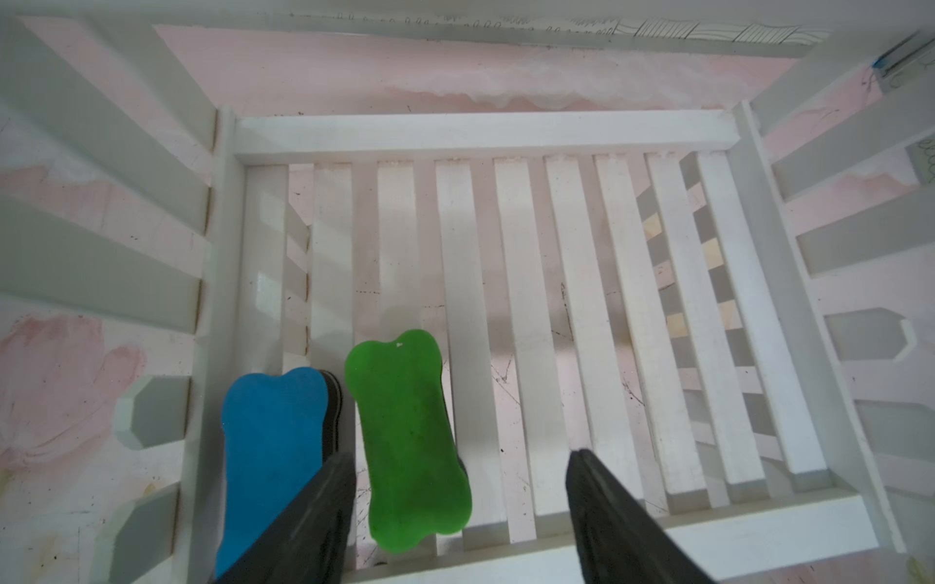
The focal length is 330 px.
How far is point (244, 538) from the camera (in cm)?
11.2
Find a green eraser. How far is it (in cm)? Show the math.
Pixel: (420, 489)
Edges: (364, 449), (451, 432)
Span in pixels = sqrt((451 - 364)**2 + (449 - 432)**2) = 89 px
Actual span ~ 3.2 cm
Depth = focal length * actual span / span in pixels = 330 * 3.2 / 89 = 11.9 cm
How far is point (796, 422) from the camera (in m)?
0.159
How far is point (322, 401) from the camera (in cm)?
12.5
